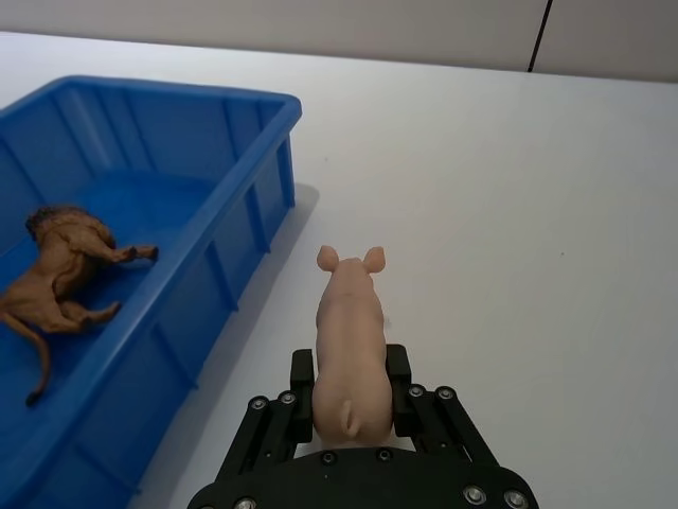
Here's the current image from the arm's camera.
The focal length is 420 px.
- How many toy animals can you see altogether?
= Two
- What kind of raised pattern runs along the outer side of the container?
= Evenly spaced vertical ribs
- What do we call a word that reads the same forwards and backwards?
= A word that reads the same in both directions is called a palindrome.
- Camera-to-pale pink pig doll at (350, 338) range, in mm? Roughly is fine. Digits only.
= 157
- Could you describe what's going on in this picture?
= A black gripper is positioned around a pale pink toy pig on a white surface. To the left is a blue plastic bin with a brown toy lion lying on its side inside it. A pale wall runs along the back.
